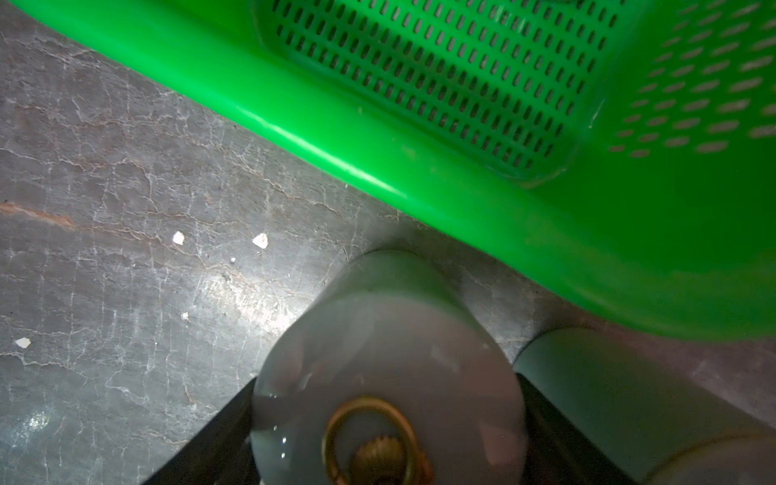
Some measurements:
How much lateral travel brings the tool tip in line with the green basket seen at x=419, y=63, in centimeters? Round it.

2 cm right

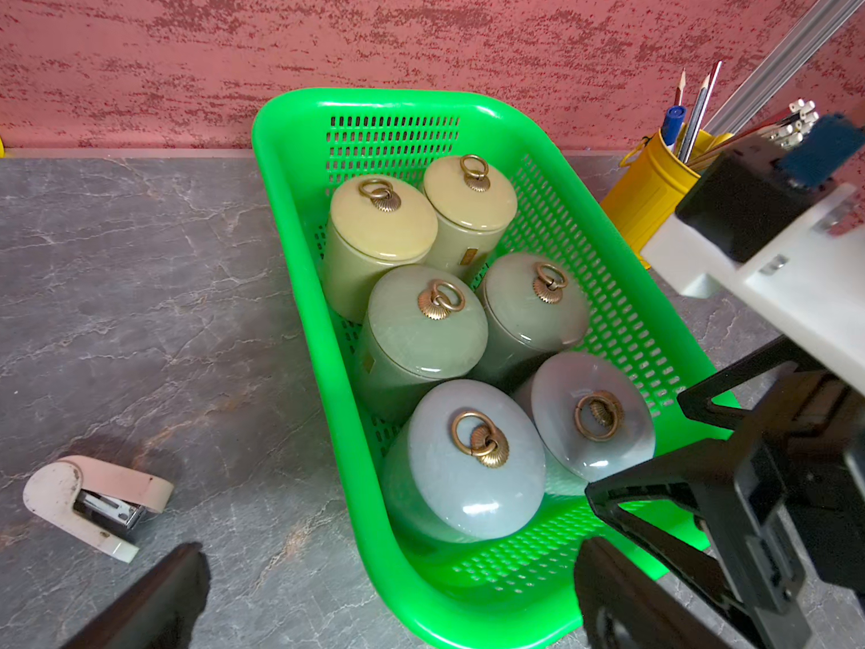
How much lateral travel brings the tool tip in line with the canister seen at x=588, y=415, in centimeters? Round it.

12 cm right

